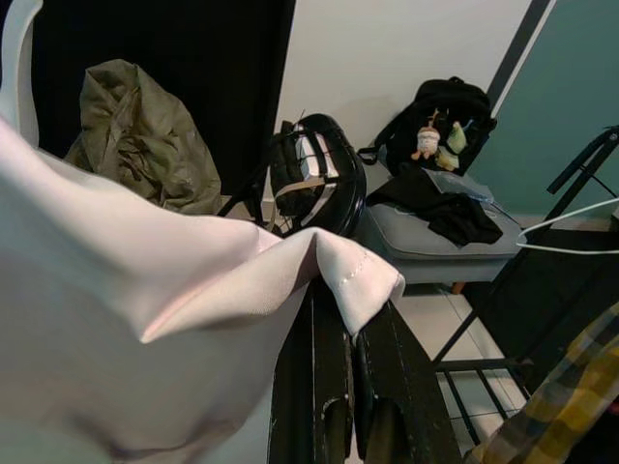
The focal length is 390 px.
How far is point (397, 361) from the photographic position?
0.07 meters

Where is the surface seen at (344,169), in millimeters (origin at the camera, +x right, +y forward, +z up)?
(57, 644, 88)

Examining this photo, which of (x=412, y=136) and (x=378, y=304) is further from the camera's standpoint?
(x=412, y=136)

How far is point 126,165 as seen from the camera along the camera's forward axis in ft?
3.40

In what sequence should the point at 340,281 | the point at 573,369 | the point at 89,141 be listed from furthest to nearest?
1. the point at 89,141
2. the point at 573,369
3. the point at 340,281

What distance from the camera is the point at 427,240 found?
3.509 feet

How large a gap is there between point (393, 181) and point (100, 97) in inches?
33.15

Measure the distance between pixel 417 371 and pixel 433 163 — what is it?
119.3cm

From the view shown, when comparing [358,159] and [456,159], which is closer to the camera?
[358,159]

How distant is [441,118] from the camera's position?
115.3 centimetres

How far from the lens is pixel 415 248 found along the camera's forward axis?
106.0cm

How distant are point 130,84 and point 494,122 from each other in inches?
42.44

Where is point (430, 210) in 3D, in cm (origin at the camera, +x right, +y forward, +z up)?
(33.1, 107.1, 3.6)

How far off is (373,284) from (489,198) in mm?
1215

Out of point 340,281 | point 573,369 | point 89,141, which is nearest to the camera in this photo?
point 340,281

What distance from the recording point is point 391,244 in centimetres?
106.6

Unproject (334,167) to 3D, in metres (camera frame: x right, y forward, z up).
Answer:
(0.041, 0.658, 0.093)

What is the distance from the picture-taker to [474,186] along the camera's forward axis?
1.17 metres

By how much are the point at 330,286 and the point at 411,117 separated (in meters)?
1.23

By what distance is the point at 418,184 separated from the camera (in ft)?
3.64

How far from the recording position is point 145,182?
1048mm

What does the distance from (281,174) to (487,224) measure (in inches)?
27.30
